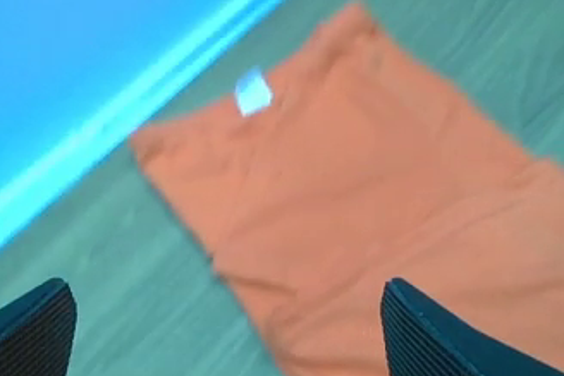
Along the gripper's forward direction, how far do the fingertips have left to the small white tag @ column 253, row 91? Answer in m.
About 0.342 meters.

